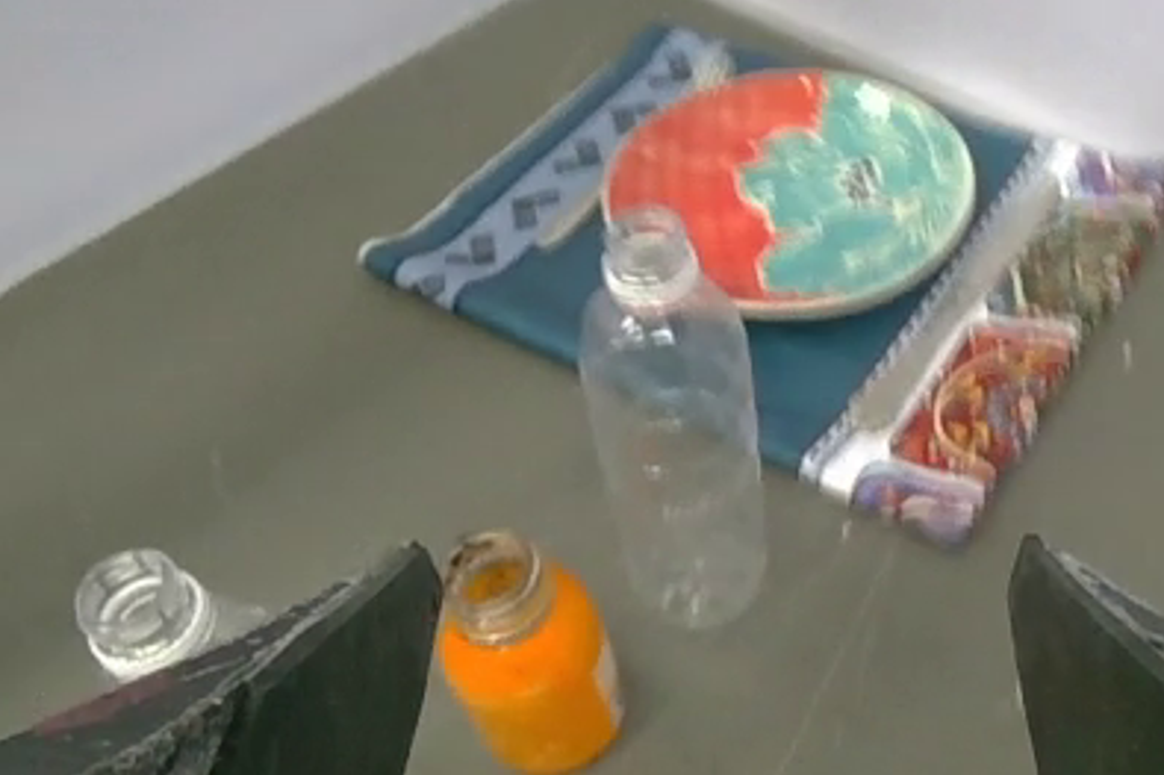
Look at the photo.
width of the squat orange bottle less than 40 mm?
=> no
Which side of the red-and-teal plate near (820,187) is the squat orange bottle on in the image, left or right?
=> left
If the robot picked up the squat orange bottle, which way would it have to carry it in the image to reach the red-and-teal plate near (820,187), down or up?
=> up
